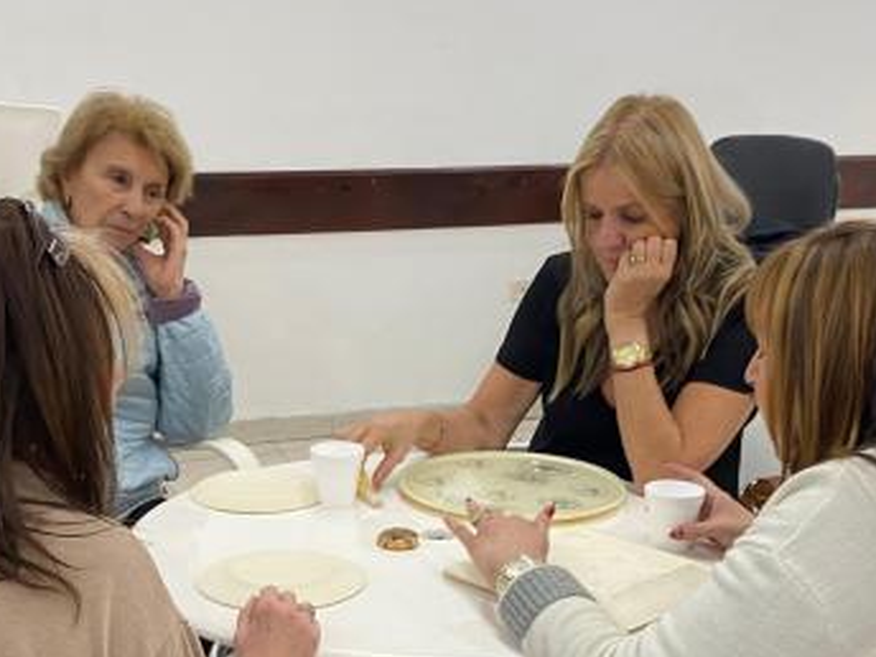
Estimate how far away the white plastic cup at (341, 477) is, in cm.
169.1
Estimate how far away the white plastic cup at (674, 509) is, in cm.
159.1
